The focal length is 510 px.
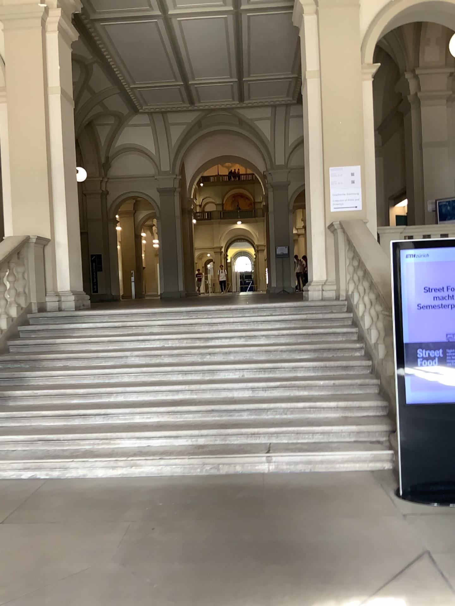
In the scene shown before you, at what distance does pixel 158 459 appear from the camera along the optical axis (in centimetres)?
436

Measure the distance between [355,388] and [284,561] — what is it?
244 centimetres

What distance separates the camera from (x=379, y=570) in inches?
106

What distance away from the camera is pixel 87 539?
3.14 m

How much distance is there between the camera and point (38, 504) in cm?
371

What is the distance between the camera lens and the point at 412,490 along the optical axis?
3.51m

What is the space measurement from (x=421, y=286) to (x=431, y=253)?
0.24 meters

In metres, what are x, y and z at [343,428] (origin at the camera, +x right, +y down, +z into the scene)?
(1.03, 1.16, 4.45)

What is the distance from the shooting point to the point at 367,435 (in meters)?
4.39

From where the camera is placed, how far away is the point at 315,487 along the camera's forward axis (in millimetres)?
3812

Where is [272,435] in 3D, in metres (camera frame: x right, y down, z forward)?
(0.40, 1.20, 4.38)

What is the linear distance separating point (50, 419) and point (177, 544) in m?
2.13

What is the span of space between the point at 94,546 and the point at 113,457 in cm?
133

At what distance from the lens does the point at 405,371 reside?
12.1 ft

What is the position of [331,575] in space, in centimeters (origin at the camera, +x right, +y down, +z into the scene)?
(55, 147, 266)

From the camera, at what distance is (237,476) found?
13.4 ft

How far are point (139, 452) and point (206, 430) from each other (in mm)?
601
